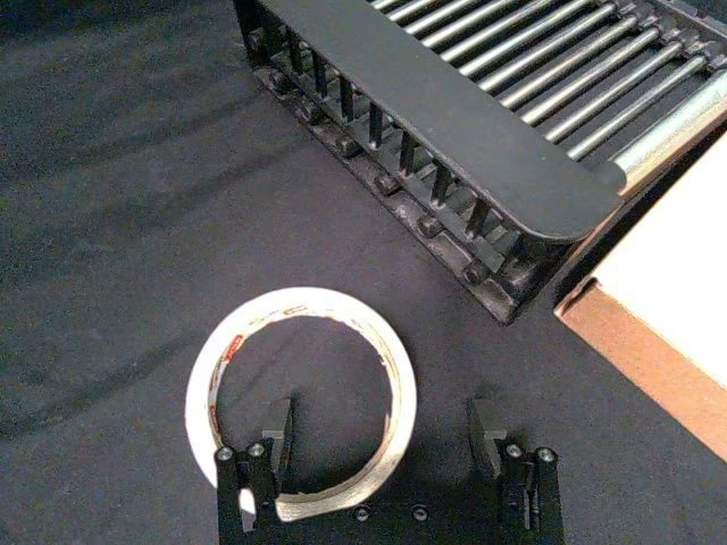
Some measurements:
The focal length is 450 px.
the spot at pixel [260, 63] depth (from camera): 27.4 centimetres
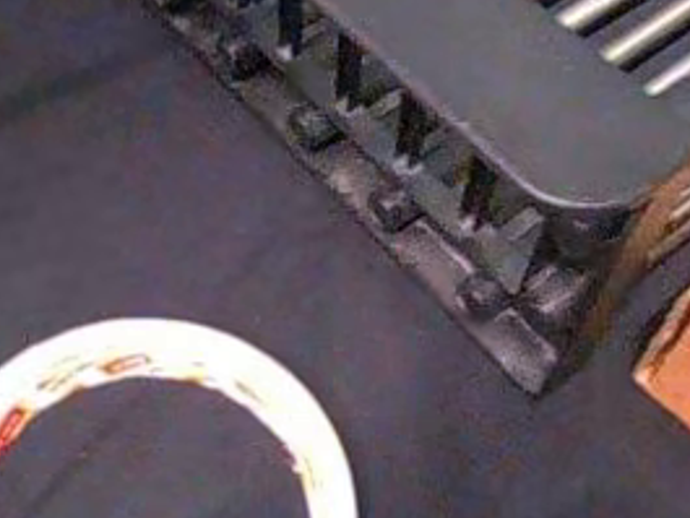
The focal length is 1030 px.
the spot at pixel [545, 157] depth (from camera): 16.6 centimetres
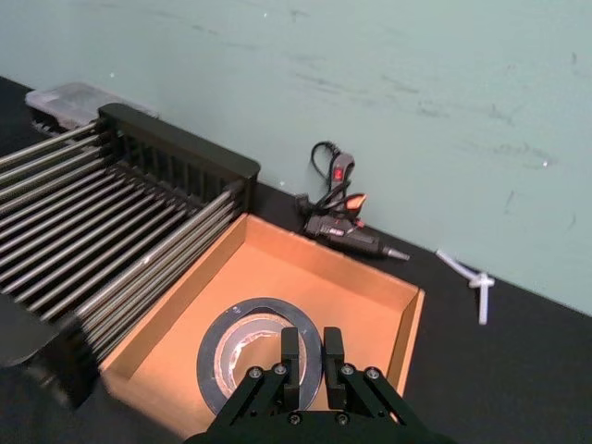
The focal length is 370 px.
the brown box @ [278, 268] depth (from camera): 39.6 centimetres
